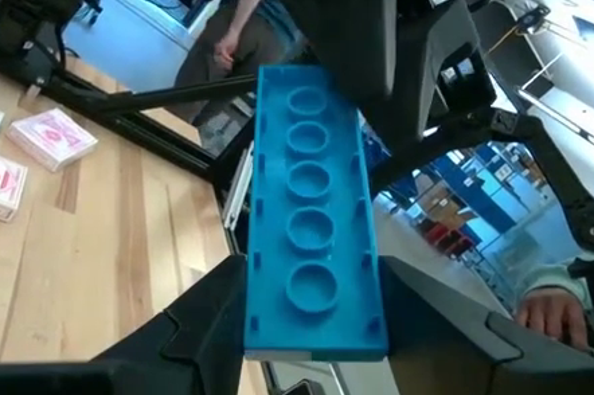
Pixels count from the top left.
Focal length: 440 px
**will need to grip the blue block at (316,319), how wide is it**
1.2 in

